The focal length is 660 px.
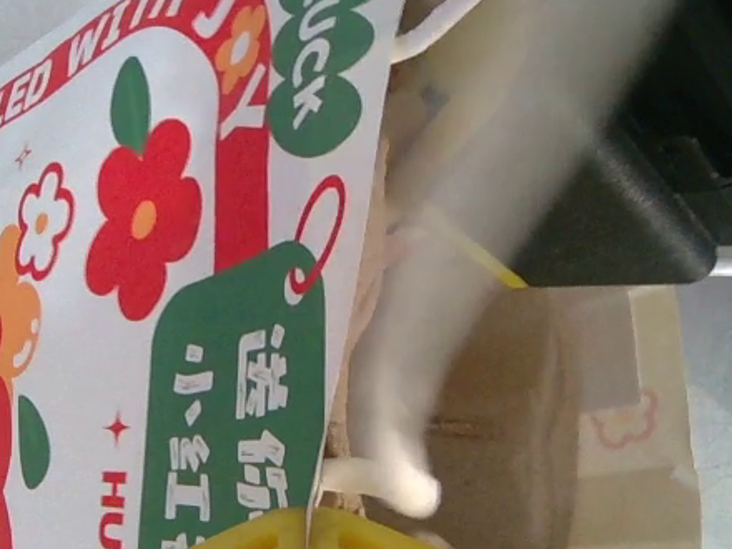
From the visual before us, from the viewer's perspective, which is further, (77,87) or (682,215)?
(77,87)

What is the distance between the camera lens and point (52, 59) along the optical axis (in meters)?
0.186

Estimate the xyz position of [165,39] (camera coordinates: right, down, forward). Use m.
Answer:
(-0.047, -0.055, 0.150)

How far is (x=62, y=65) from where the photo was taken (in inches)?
7.13

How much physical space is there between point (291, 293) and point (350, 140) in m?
0.027

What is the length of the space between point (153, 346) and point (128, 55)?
7.5 cm

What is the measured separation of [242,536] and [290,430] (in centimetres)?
2.8

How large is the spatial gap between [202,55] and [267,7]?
20 mm

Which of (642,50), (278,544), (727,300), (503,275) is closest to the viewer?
(278,544)

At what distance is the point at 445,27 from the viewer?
10.2 cm

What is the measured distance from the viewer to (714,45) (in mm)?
96

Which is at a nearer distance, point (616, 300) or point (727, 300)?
point (616, 300)

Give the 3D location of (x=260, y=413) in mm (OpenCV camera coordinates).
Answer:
(-18, 24, 111)

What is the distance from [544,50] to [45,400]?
13.8 cm

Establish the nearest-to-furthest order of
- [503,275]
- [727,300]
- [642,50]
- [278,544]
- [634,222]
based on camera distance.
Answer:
[278,544] → [642,50] → [634,222] → [503,275] → [727,300]

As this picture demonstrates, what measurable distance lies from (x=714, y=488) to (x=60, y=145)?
341mm

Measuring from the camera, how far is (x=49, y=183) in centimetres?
17.2

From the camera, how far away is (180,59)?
0.475 feet

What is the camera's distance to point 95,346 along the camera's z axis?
147 millimetres

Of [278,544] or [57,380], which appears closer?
[278,544]

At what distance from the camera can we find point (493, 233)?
13.5 cm

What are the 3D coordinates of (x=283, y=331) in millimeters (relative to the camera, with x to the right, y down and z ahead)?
(-14, 10, 112)

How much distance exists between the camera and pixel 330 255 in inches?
4.22
